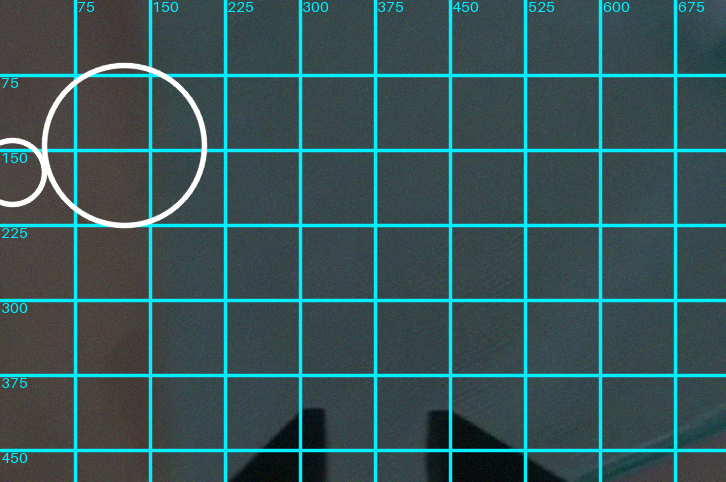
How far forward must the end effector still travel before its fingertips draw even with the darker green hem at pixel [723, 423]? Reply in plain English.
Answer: The darker green hem at pixel [723, 423] is 9.1 centimetres ahead.
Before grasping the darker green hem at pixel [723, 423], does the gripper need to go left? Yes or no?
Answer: No
